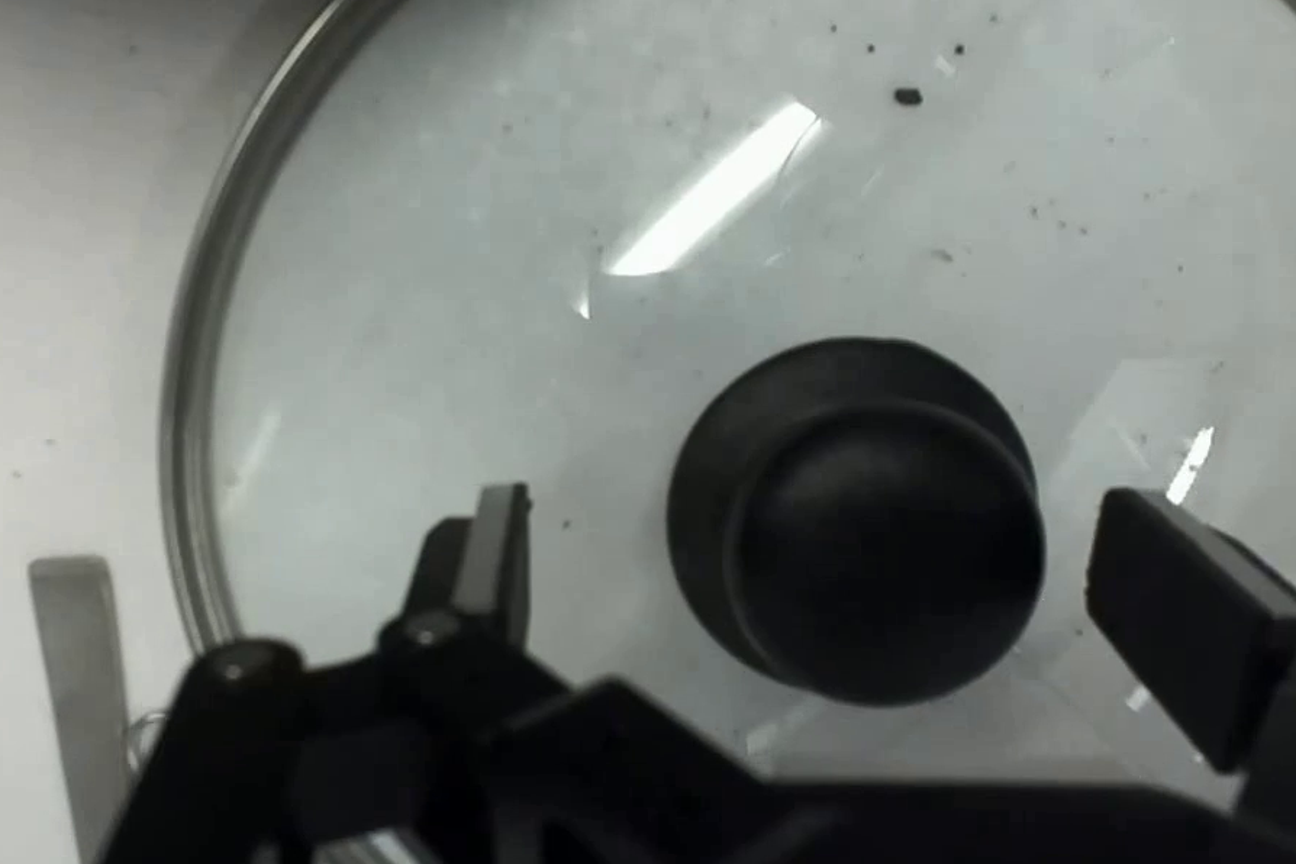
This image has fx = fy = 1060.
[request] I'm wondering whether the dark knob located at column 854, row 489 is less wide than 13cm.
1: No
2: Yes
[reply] 2
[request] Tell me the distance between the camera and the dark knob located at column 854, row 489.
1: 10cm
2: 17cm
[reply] 2
